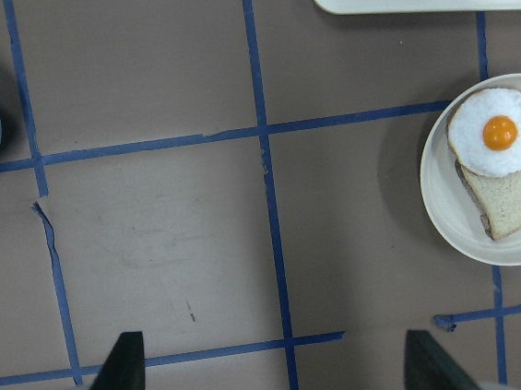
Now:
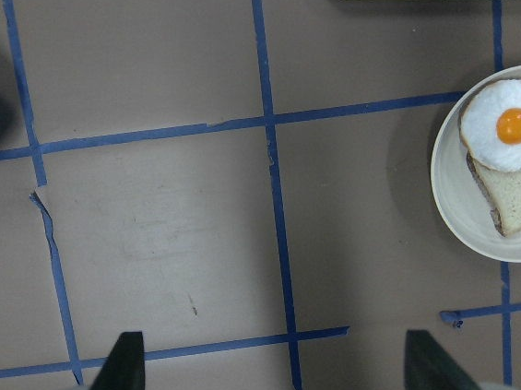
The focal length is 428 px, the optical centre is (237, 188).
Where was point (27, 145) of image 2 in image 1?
[29, 157]
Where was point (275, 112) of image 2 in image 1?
[268, 122]
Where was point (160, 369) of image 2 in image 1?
[159, 375]
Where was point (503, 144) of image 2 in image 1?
[489, 150]
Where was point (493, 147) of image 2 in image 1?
[481, 154]
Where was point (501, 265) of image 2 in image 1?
[492, 269]
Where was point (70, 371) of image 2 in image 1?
[71, 377]
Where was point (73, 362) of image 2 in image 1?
[74, 369]
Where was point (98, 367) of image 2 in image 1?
[98, 371]
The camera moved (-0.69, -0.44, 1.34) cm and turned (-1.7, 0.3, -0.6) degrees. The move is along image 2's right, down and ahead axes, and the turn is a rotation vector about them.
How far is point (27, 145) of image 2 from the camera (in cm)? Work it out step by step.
Same point in image 1: (29, 157)
Lens distortion: small
Without the rotation = (29, 157) rotated by (1.7, -0.3, 0.6) degrees = (26, 142)
Disparity in y = 142 - 145 = -3 px, too small to triangulate
Depth by eye ~ 43.6 cm
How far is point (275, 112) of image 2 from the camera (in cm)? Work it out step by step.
Same point in image 1: (268, 122)
Lens distortion: small
Without the rotation = (268, 122) rotated by (1.7, -0.3, 0.6) degrees = (267, 109)
Disparity in x = 267 - 275 = -8 px, too small to triangulate
Depth by eye ~ 43.8 cm
